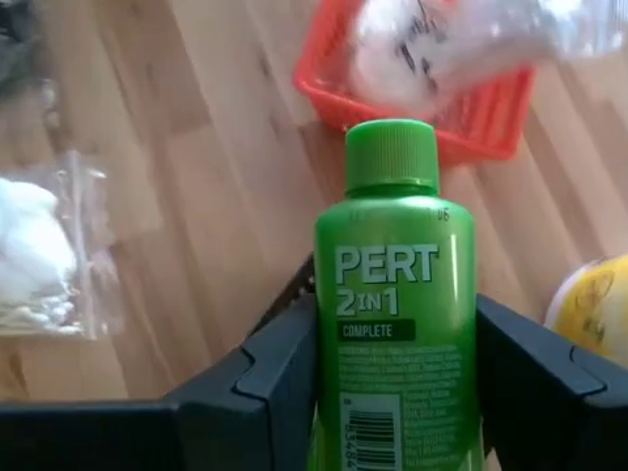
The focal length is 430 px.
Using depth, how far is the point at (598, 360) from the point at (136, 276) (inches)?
Around 8.7 inches, point to point.
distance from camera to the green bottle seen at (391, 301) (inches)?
3.1 inches, roughly.
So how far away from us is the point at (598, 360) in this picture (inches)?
It's about 2.5 inches away.
